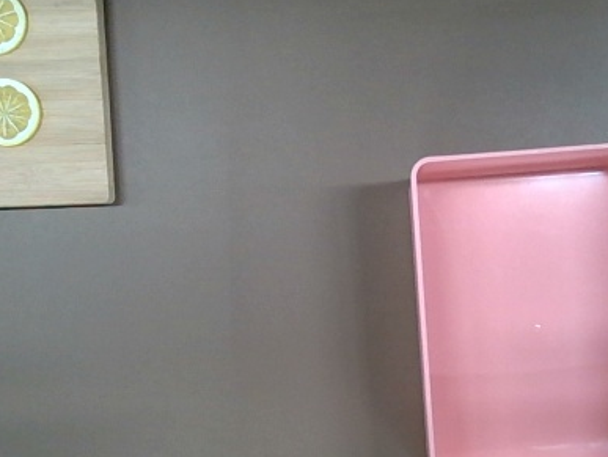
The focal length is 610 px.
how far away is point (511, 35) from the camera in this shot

56.1 cm.

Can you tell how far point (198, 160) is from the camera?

57.7 cm.

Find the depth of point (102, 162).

57.1 cm.

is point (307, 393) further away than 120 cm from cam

No.

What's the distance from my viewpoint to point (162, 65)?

57.9 cm.

